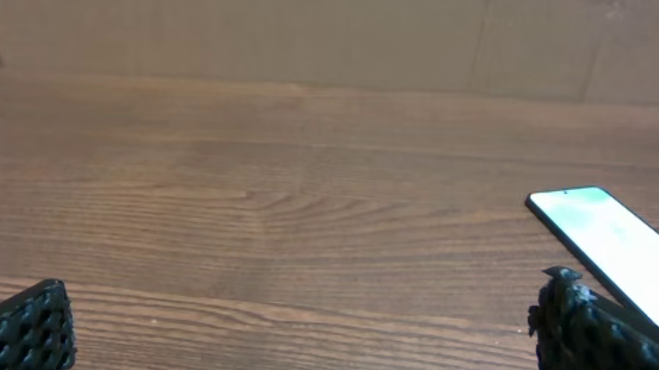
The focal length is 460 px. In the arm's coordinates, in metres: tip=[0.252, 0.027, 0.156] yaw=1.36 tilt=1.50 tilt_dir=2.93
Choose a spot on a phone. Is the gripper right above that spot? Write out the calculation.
Phone: at (655, 278)
Where the gripper would land: below the picture
Error right in the picture ≈ 0.261 m
Error up in the picture ≈ 0.160 m
Picture right, in the arm's axes = (cos(yaw), sin(yaw)) = (cos(1.36), sin(1.36)) = (0.209, 0.978)
Picture up, in the arm's axes = (-sin(yaw), cos(yaw)) = (-0.978, 0.209)
Move = error right × picture right + error up × picture up = 0.261 × (0.209, 0.978) + 0.160 × (-0.978, 0.209) = (-0.102, 0.289) m
New position = tip + move = (0.252, 0.027) + (-0.102, 0.289) = (0.150, 0.316) m
Length of the move = √((-0.102)² + 0.289²) = 0.306 m
Lined up (within 0.02 m)? 0.306 ≥ 0.02, so no
